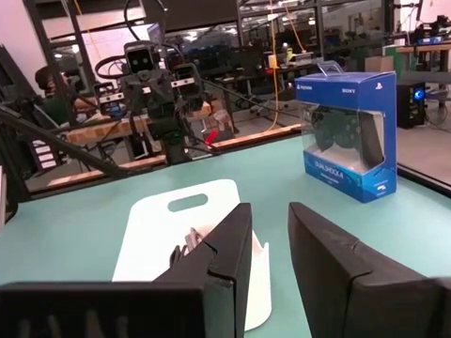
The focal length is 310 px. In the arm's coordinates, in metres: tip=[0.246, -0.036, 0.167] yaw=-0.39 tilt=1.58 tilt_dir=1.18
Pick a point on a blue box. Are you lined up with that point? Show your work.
Blue box: pixel (348, 99)
Going straight down, the gripper lands: below the image
Error right in the image ≈ 0.130 m
Error up in the image ≈ 0.346 m
Image right, in the arm's axes = (cos(yaw), sin(yaw)) = (cos(-0.39), sin(-0.39)) = (0.925, -0.380)
Image up, in the arm's axes = (-sin(yaw), cos(yaw)) = (0.380, 0.925)
Move = error right × image right + error up × image up = 0.130 × (0.925, -0.380) + 0.346 × (0.380, 0.925) = (0.252, 0.271) m
New position = tip + move = (0.246, -0.036) + (0.252, 0.271) = (0.498, 0.235) m
Length of the move = √(0.252² + 0.271²) = 0.370 m
Lined up (within 0.02 m)? 0.370 ≥ 0.02, so no
